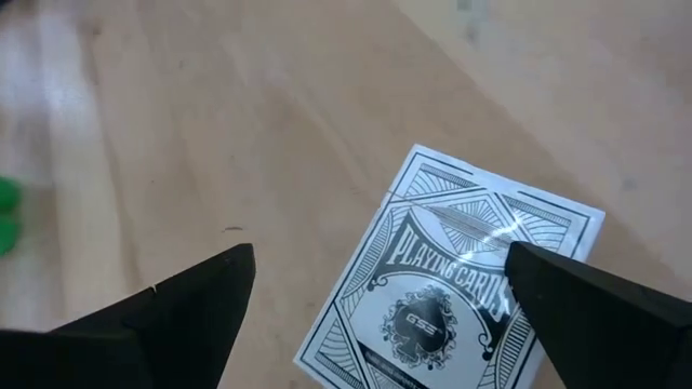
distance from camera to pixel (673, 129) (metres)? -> 0.110 m
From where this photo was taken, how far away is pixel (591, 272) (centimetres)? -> 8.0 cm
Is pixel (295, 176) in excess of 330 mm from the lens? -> No
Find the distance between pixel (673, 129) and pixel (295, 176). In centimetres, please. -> 12.9 cm
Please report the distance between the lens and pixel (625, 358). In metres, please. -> 0.066 m
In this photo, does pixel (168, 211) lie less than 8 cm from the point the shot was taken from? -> No
